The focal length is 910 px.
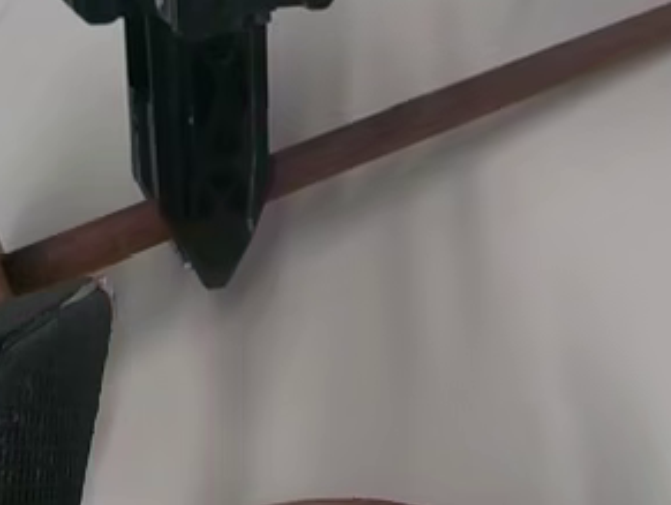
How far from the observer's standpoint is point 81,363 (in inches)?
3.69

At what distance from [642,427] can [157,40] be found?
13.8cm

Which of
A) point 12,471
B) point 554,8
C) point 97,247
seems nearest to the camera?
point 12,471

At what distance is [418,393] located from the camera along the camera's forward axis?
222 millimetres

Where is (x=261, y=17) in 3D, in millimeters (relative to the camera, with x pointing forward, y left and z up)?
(184, 15, 48)

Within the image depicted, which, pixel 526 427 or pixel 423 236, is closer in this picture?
pixel 526 427

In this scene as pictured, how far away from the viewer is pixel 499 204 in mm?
256

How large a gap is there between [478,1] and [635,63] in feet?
0.231

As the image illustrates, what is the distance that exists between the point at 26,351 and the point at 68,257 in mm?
154

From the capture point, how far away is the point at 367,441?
0.707 ft

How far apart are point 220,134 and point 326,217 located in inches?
2.41

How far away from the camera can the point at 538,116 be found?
276mm

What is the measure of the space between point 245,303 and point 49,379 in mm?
171

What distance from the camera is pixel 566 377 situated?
8.46 inches

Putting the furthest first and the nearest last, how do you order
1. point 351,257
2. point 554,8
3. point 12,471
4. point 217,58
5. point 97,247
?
1. point 554,8
2. point 351,257
3. point 97,247
4. point 217,58
5. point 12,471

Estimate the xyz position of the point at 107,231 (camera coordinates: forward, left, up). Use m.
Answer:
(0.229, 0.057, 0.005)

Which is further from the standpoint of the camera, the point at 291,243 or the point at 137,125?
the point at 291,243

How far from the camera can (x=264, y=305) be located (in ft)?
0.828

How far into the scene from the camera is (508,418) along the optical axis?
21.1cm

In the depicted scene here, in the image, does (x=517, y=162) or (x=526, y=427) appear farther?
(x=517, y=162)

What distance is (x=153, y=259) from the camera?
27.6 centimetres

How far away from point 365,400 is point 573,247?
69 mm

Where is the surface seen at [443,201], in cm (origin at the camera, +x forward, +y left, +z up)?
(26.2, -3.1, 1.5)
